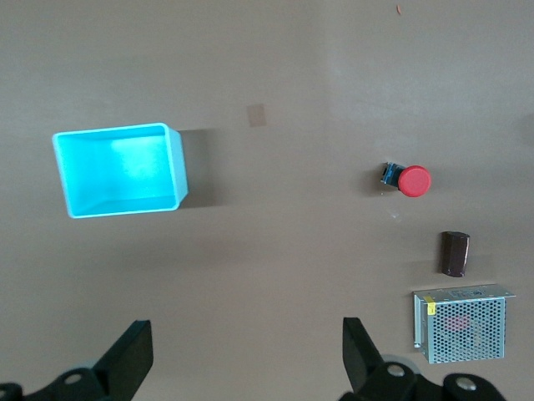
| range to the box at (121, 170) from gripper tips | 38.3 centimeters |
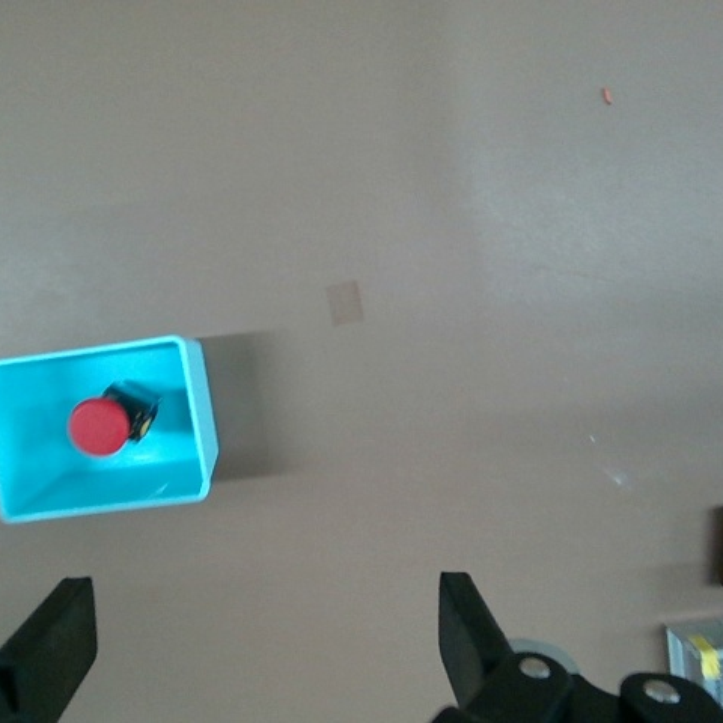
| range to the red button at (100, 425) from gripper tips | 23.6 centimeters |
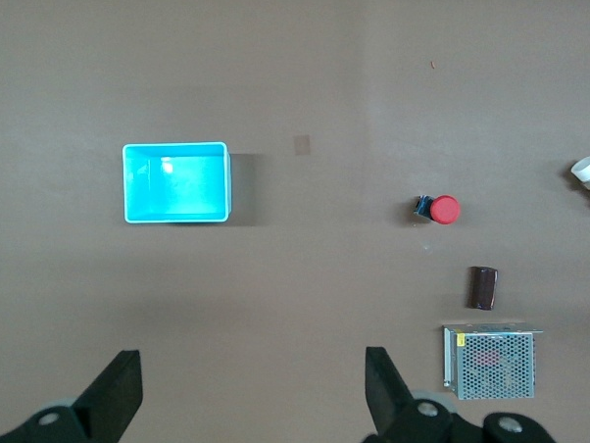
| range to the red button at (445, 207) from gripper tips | 41.3 centimeters |
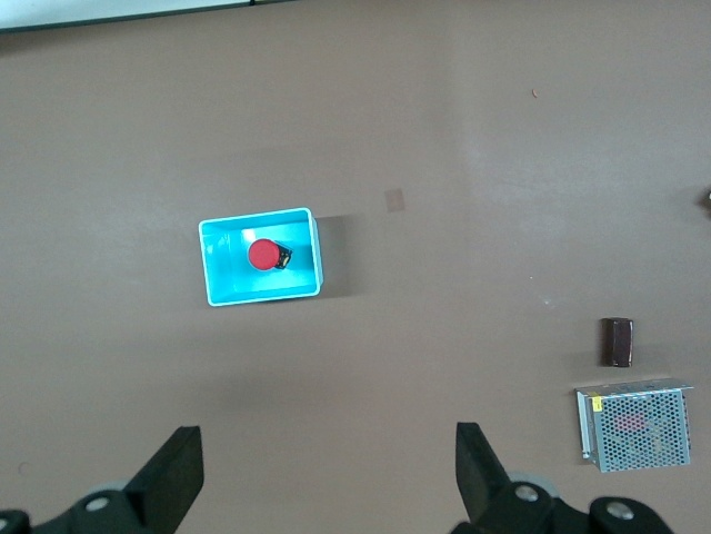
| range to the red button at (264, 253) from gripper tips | 38.1 centimeters |
